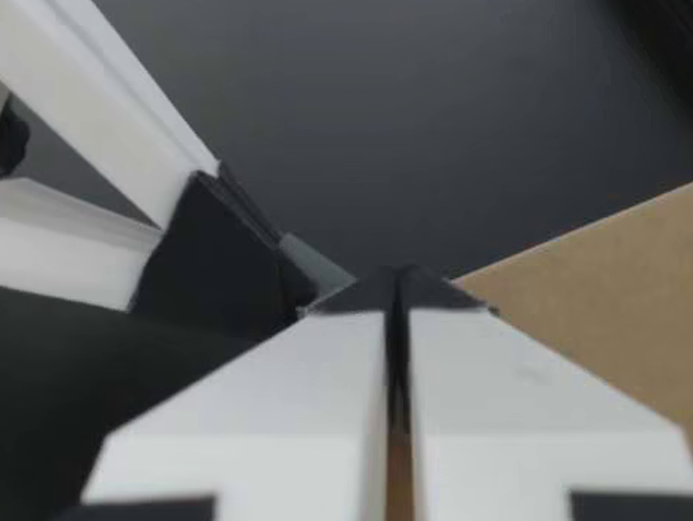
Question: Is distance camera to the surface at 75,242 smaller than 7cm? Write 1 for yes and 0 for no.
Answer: 0

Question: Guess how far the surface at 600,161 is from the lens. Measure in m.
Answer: 0.322m

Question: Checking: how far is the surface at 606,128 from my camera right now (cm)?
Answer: 32.8cm

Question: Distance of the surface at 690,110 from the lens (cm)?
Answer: 33.2cm

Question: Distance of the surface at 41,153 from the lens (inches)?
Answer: 12.4in

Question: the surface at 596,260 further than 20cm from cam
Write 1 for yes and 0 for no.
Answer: 0

